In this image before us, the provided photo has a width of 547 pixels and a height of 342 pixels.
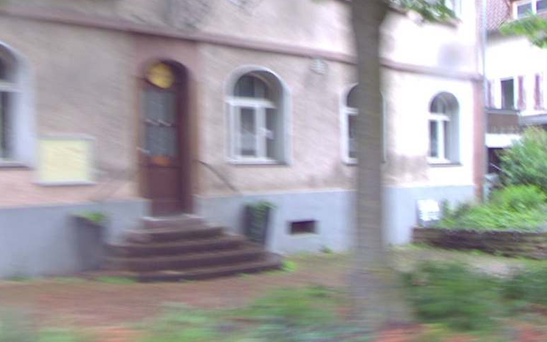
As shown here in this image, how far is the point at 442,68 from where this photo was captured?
17504mm

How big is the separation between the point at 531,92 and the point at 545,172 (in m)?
10.0

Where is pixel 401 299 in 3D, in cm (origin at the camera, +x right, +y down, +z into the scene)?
(119, 119, 694)

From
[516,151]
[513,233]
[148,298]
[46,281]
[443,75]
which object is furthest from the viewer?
[516,151]

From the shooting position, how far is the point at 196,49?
11.9m

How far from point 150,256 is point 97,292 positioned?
179 centimetres

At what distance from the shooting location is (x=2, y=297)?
7751mm

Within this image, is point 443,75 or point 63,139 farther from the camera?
point 443,75

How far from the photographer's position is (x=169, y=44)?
37.7 ft

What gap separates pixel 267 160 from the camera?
13501mm

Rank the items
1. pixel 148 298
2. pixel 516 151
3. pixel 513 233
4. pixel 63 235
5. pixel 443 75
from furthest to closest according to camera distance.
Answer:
pixel 516 151, pixel 443 75, pixel 513 233, pixel 63 235, pixel 148 298

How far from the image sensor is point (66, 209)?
32.5 feet

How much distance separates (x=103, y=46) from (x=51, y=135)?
162 cm

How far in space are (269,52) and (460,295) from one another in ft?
26.4

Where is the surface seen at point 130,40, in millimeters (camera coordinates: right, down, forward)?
(-2267, -1990, 10941)

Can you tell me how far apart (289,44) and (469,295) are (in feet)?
27.5

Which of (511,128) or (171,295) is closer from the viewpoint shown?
(171,295)

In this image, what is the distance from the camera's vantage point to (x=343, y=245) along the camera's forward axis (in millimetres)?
14681

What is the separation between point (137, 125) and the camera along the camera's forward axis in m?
11.0

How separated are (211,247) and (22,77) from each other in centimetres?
379

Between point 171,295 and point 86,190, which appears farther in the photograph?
point 86,190

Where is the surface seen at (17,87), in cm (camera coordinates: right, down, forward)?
(-370, -117, 974)

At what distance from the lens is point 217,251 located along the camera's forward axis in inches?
419
